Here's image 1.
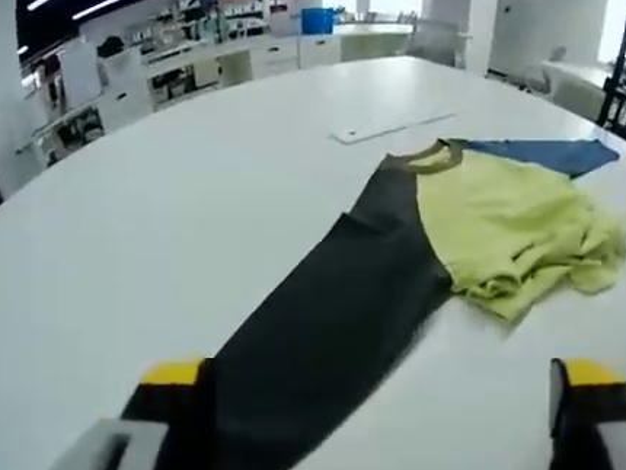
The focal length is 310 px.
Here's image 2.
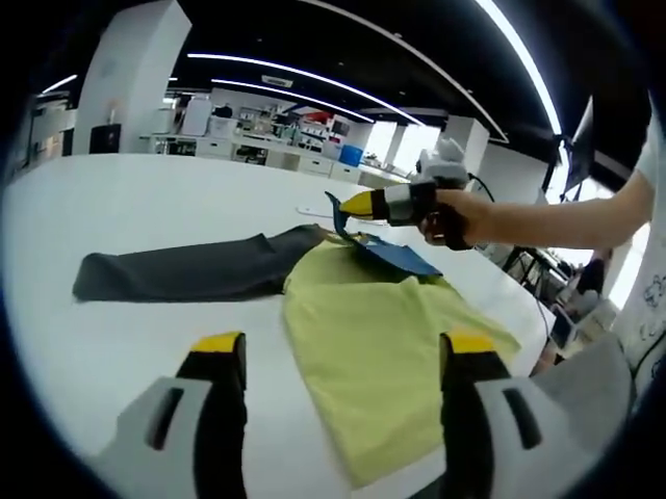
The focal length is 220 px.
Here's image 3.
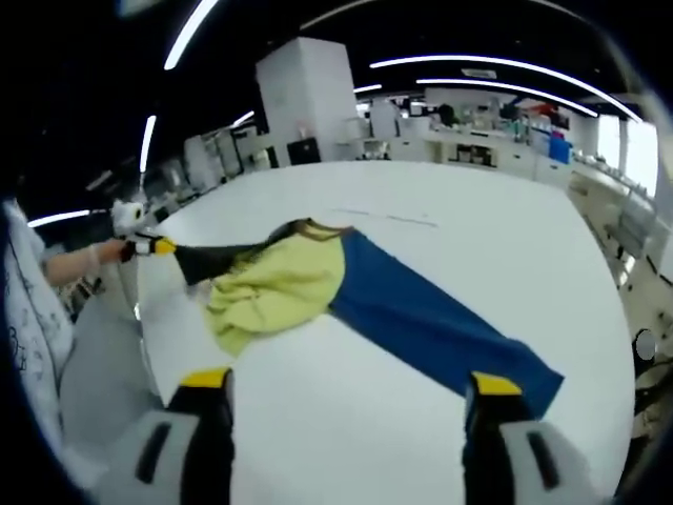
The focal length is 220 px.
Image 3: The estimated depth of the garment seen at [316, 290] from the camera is 0.321 meters.
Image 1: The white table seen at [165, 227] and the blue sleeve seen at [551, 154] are 0.636 meters apart.
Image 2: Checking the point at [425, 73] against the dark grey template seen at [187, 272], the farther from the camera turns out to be the point at [425, 73].
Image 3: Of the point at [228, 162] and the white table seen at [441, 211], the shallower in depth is the white table seen at [441, 211].
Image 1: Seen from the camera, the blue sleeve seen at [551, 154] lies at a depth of 0.418 meters.
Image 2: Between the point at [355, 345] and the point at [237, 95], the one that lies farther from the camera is the point at [237, 95].
